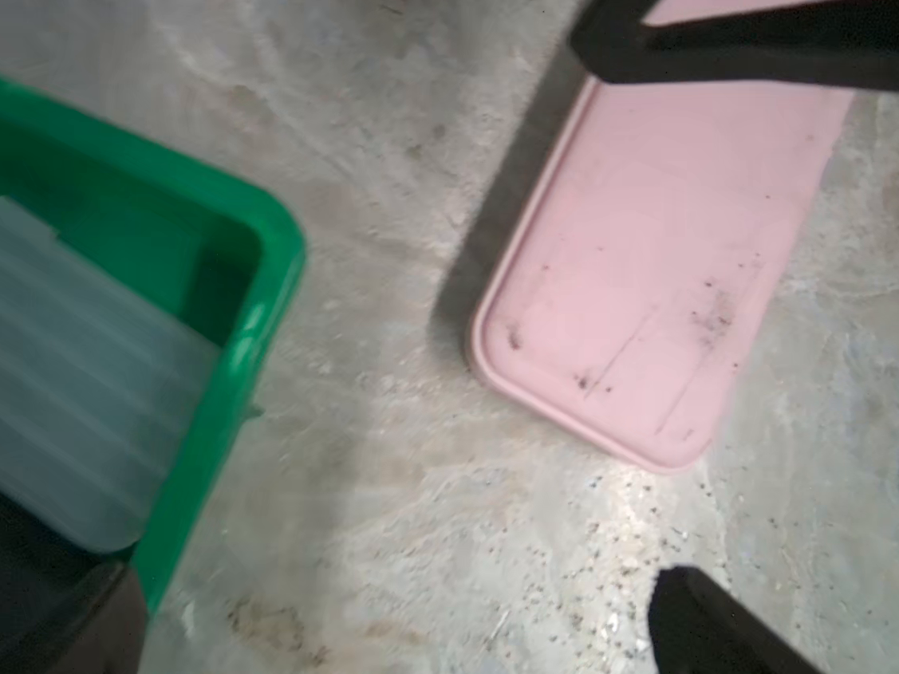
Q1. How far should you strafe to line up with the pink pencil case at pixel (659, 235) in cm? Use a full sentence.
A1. The left/right gap between the gripper fingers and the pink pencil case at pixel (659, 235) measures 9.0 centimetres right.

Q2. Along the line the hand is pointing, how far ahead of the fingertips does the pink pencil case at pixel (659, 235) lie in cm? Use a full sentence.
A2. The pink pencil case at pixel (659, 235) lies ahead of the gripper tips, along the gripper axis, by 11.1 centimetres.

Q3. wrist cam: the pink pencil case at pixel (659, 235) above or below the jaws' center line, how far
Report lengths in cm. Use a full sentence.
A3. The up/down move of the end effector in its own frame that lines it up with the pink pencil case at pixel (659, 235) is 1.8 centimetres up.

